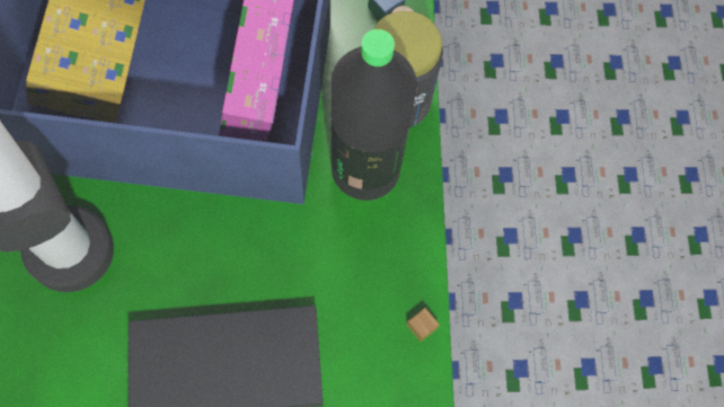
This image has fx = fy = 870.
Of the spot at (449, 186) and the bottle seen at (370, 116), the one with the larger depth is the spot at (449, 186).
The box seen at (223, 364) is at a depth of 98.8 cm.
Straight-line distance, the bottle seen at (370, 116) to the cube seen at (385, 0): 33.5 cm.
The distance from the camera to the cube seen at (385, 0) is 114.9 cm.
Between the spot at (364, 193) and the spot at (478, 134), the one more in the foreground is the spot at (364, 193).
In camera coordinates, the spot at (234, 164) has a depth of 98.6 cm.
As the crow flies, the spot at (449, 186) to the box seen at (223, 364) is 109.8 cm.
